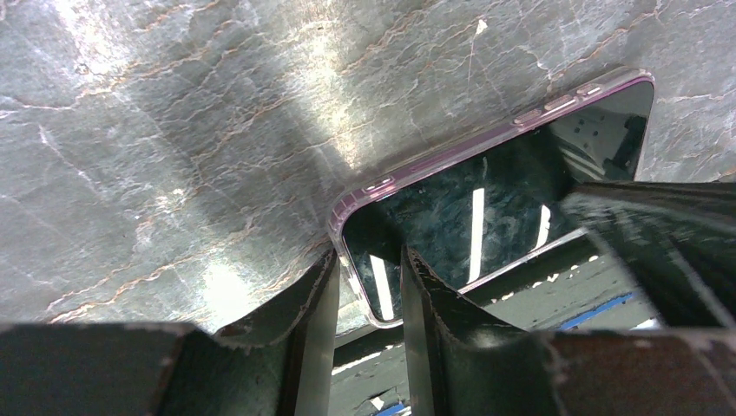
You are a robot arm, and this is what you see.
Input: What's the camera depth reading for the spot at pixel (191,293)? Tell me briefly.
Output: Depth: 13.4 cm.
Input: Is the spot at pixel (239,265) at a shallower depth than the spot at pixel (185,188)? Yes or no?
Output: no
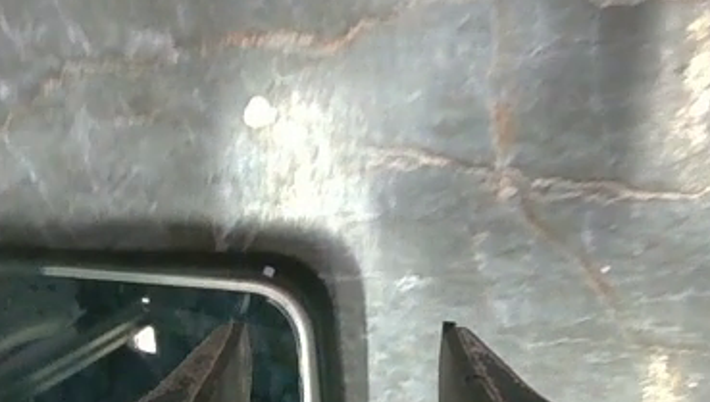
Input: What's the camera depth reading for the spot at pixel (77,58)? Tell me briefly.
Output: Depth: 19.5 cm.
